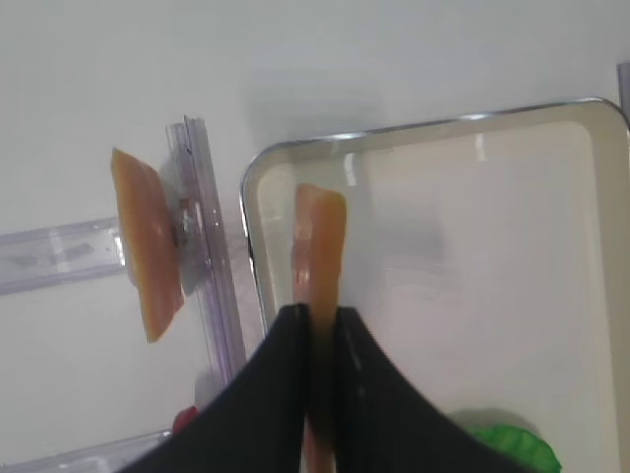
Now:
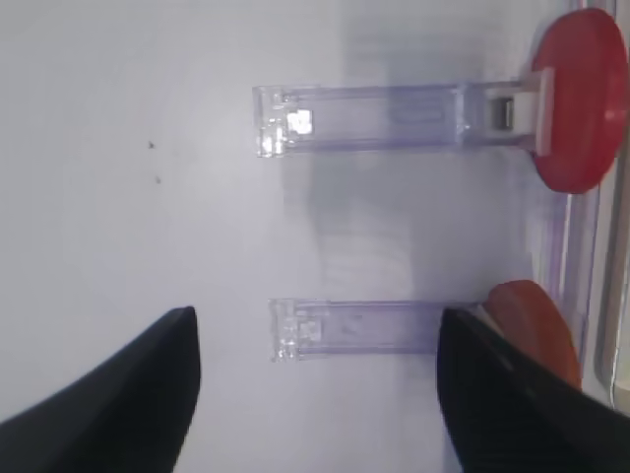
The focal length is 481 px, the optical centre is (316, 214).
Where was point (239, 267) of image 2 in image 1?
out of view
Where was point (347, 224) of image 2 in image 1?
out of view
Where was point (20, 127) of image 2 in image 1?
out of view
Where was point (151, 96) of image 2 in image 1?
out of view
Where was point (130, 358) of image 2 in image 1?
on the gripper
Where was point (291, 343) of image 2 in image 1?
out of view
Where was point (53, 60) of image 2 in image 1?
out of view
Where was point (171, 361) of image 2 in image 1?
on the gripper
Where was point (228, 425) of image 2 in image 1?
out of view
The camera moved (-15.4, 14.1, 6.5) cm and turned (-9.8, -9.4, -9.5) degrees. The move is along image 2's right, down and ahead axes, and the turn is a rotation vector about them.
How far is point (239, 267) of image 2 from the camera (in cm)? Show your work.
Match in image 1: out of view, so can't triangulate
Depth ≈ 29.5 cm
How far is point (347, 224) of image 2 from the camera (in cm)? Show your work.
Match in image 1: out of view, so can't triangulate
Depth ≈ 28.7 cm
